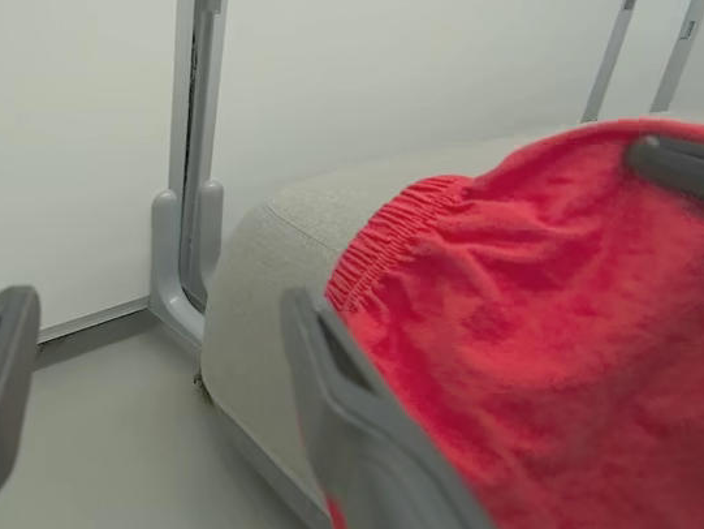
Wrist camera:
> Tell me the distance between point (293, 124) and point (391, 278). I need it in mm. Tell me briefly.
Approximately 796 millimetres.
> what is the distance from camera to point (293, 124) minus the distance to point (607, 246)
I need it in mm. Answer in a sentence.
It's 765 millimetres deeper.
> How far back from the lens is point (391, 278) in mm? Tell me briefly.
Estimated at 197 millimetres.
